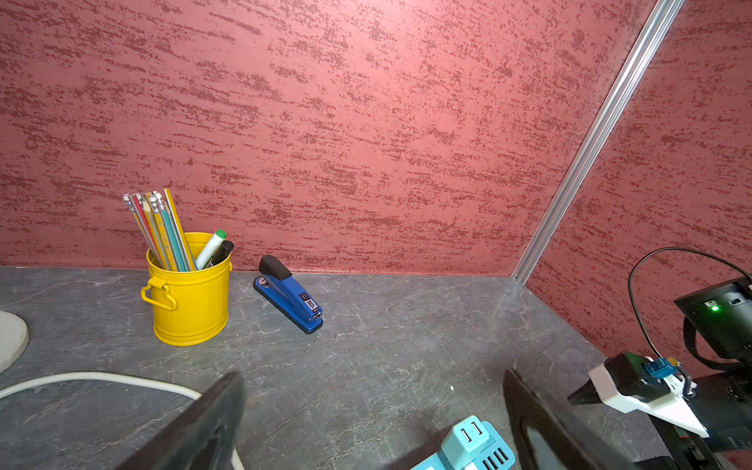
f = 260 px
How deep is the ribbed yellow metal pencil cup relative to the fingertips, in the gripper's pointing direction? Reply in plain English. 19.8 centimeters along the approach axis.
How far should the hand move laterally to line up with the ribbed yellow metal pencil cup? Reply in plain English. 22.9 centimeters left, more or less.
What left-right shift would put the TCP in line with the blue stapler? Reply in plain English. Probably 16.7 centimeters left.
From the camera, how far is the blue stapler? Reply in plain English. It's 45.4 centimeters away.
